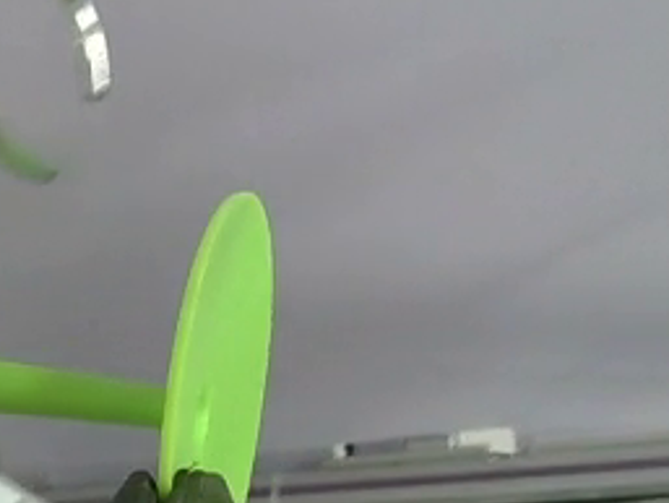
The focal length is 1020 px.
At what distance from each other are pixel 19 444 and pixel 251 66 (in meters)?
0.293

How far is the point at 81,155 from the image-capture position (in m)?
0.529

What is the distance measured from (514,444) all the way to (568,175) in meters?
0.164

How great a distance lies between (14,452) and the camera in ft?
2.074

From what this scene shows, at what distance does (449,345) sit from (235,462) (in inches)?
15.92

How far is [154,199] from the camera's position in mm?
539

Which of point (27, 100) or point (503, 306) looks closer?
point (27, 100)

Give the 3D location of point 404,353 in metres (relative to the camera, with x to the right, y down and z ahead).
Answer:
(0.038, 0.058, 0.579)

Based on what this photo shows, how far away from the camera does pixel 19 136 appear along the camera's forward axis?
1.726ft

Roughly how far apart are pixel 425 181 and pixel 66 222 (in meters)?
0.193

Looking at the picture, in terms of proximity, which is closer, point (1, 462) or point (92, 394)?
point (92, 394)

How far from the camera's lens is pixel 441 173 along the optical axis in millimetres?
525

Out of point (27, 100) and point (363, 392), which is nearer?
point (27, 100)

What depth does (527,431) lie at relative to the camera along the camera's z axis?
1.973 feet

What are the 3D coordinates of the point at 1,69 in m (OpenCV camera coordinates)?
(-0.168, -0.091, 0.510)

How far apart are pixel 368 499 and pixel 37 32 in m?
0.308

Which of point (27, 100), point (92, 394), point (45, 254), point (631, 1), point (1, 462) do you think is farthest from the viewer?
point (1, 462)

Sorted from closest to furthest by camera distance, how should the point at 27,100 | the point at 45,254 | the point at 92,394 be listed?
the point at 92,394 < the point at 27,100 < the point at 45,254

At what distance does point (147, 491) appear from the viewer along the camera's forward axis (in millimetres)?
127

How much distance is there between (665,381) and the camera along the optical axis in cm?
58.2

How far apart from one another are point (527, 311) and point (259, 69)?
193mm

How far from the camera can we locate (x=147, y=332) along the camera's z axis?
58.3cm

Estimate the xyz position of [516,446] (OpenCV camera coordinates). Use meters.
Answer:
(0.104, 0.113, 0.593)
